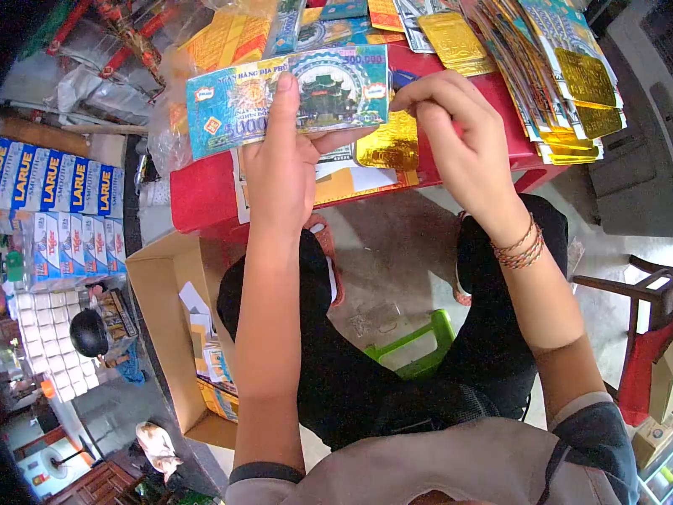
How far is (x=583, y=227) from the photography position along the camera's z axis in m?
0.590

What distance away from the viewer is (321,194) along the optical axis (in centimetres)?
27.0

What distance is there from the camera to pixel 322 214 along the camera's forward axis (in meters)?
0.765

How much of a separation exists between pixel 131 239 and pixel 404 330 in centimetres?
116.0

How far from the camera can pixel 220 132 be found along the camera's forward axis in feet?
0.504

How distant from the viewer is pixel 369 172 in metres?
0.252

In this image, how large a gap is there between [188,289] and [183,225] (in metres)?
0.702

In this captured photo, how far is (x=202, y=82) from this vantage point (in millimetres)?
137

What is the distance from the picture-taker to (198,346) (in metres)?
0.862

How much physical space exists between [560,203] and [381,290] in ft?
2.243

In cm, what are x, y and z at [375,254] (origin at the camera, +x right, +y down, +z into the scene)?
(11.3, 0.5, 74.5)

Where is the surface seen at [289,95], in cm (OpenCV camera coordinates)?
(-3.3, -10.4, 14.7)

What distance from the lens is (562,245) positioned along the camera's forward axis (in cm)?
25.0

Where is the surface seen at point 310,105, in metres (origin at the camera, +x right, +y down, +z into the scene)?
(-0.020, -0.104, 0.163)

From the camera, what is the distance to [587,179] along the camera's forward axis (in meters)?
0.541
